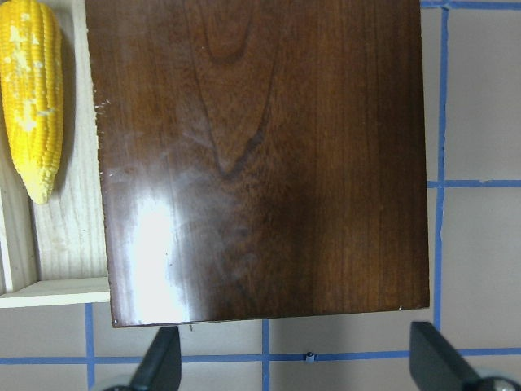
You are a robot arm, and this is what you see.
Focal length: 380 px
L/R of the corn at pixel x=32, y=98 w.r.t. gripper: Left.
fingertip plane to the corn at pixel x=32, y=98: 18.4 centimeters.
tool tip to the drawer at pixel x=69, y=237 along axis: 23.0 centimeters.
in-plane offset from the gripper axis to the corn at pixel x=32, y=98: Left: 21.7 centimeters, then up: 12.3 centimeters.
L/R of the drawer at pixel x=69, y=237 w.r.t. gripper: Left.
